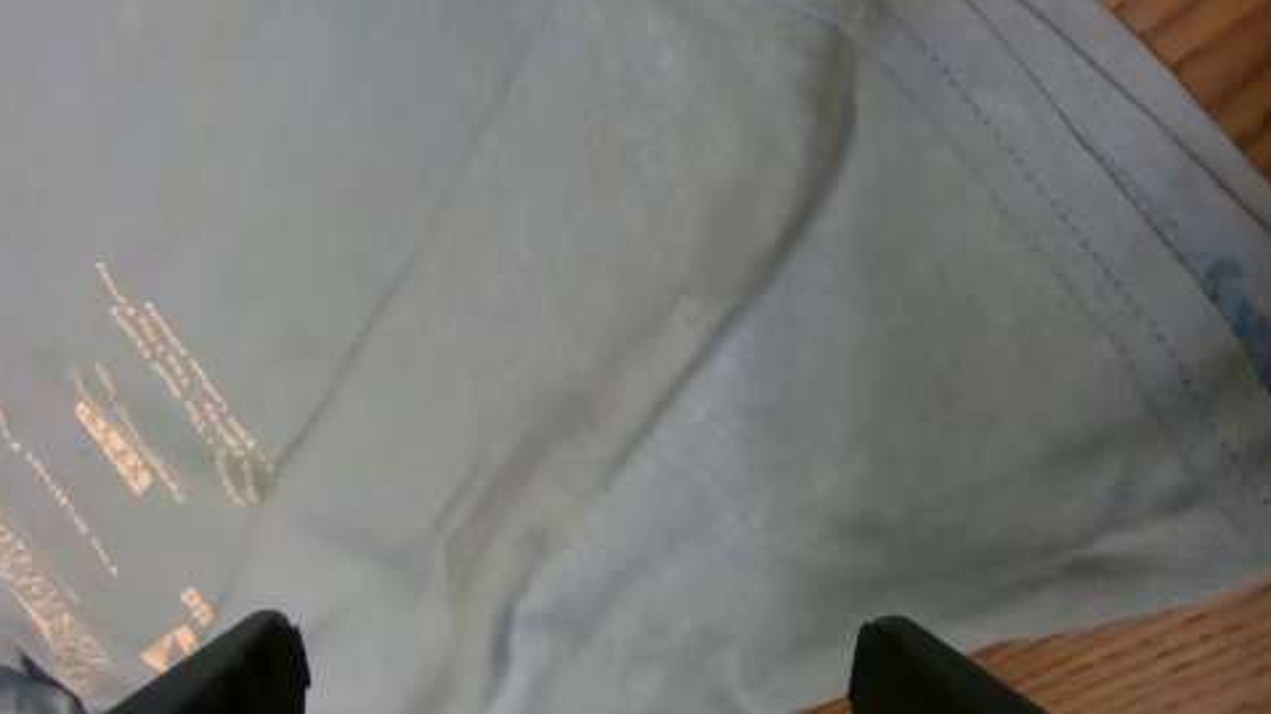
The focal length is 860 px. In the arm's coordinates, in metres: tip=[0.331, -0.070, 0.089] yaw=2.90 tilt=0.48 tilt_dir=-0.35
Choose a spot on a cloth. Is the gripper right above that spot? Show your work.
Cloth: at (593, 277)
Spot straight below the gripper: (803, 357)
Gap right in the picture ≈ -0.049 m
Gap up in the picture ≈ 0.010 m
Picture right, in the arm's axes = (cos(yaw), sin(yaw)) = (cos(2.90), sin(2.90)) = (-0.971, 0.239)
Picture up, in the arm's axes = (-sin(yaw), cos(yaw)) = (-0.239, -0.971)
Move = gap right × picture right + gap up × picture up = -0.049 × (-0.971, 0.239) + 0.010 × (-0.239, -0.971) = (0.045, -0.021) m
Target = tip + move = (0.331, -0.070) + (0.045, -0.021) = (0.376, -0.091) m
Length of the move = √(0.045² + (-0.021)²) = 0.050 m
Lined up (within 0.02 m)? 0.050 ≥ 0.02, so no
